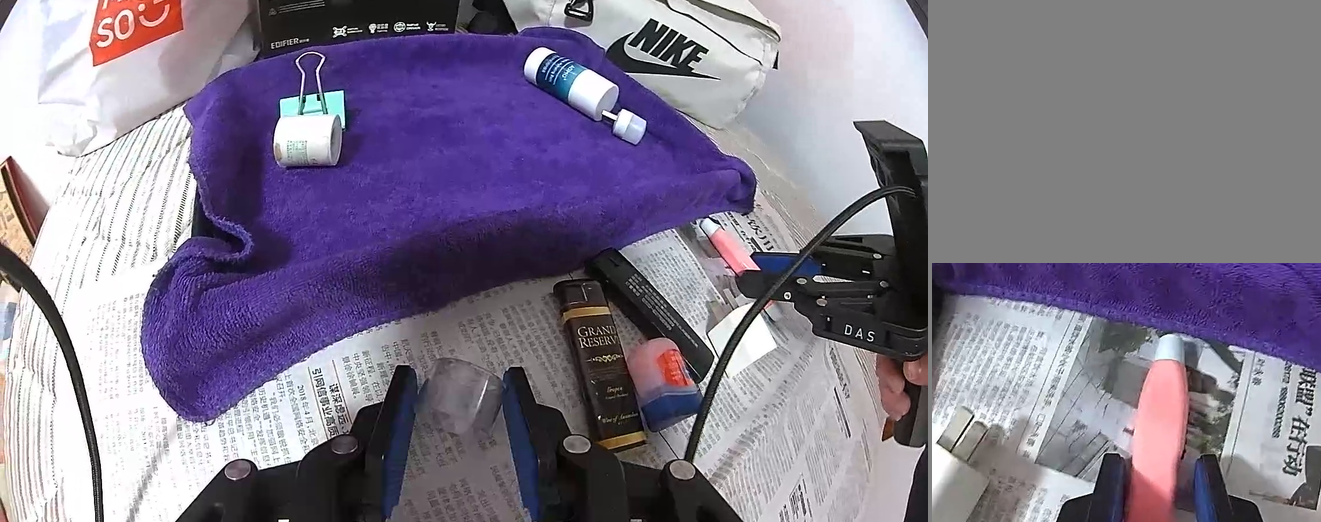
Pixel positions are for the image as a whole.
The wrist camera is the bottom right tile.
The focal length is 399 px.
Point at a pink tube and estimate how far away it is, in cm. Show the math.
Pixel: (1156, 443)
Opposite edges: (1128, 465), (1179, 471)
Span in the image = sqrt((1179 - 1128)^2 + (471 - 465)^2) = 51 px
True span: about 1.5 cm
Depth = focal length * true span / span in the image = 399 * 1.5 / 51 = 11.7 cm
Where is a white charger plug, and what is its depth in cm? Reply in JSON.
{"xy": [936, 488], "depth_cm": 9.9}
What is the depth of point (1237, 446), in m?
0.13
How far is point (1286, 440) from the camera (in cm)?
13.1
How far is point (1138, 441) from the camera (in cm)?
12.3
